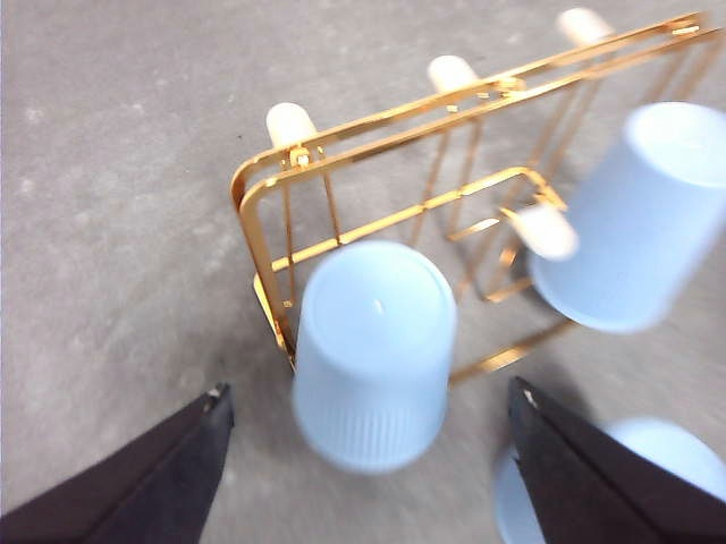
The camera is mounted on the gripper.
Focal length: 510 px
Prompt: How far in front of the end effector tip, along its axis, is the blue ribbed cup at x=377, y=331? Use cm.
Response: Around 6.4 centimeters to go.

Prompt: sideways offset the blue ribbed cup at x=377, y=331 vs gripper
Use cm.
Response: From here, 0.1 centimeters to the right.

